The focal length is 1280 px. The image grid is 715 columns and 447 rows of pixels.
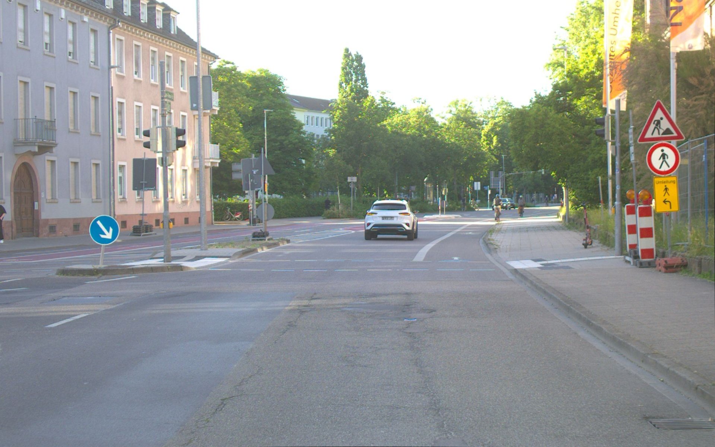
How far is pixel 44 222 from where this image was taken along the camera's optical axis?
190 ft

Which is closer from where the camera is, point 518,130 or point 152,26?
point 518,130

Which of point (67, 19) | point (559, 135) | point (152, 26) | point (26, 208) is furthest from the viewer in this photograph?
point (152, 26)

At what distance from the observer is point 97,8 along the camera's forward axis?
6348cm

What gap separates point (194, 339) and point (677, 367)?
17.9 ft

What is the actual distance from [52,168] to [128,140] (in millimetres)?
10392

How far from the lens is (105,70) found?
65.1m

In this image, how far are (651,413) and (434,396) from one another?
66.5 inches

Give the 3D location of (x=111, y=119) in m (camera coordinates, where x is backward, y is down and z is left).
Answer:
(-65.88, -5.11, 12.59)

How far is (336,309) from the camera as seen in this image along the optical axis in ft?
57.7

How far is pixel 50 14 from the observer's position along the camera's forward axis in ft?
191

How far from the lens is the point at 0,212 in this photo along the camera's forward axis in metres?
52.9

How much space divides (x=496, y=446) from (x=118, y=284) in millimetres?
15111

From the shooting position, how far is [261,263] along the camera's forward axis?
1140 inches

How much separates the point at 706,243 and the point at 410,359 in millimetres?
11074

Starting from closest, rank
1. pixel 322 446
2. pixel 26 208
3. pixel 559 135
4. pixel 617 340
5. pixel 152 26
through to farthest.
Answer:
pixel 322 446, pixel 617 340, pixel 559 135, pixel 26 208, pixel 152 26

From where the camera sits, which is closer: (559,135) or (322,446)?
(322,446)

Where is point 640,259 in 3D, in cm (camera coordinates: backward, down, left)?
(-2562, 81, -573)

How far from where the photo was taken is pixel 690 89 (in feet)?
89.6

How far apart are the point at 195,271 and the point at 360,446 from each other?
1805cm

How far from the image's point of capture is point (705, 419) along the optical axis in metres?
9.22

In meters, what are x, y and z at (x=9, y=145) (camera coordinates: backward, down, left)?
(-53.97, -3.09, 14.61)

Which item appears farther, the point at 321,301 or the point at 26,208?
the point at 26,208
